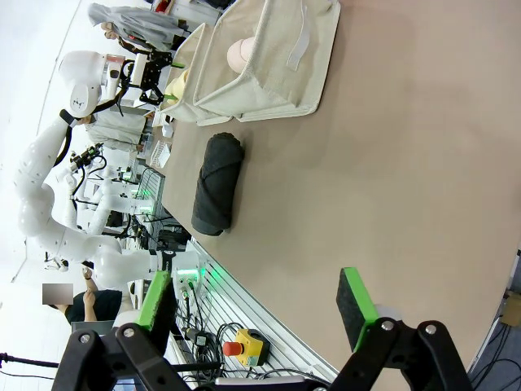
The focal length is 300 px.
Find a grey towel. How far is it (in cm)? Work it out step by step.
Position in the image: (217, 186)
Edge pixels: (208, 234), (227, 133)
Apparent span = √((227 - 208)² + (234 - 133)²) = 103 px
True span ≈ 21.0 cm
Distance = focal length · true span / apparent span = 300 · 21.0 / 103 = 61.2 cm
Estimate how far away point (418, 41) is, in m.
0.285
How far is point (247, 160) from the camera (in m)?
0.594
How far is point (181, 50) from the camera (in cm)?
81.5
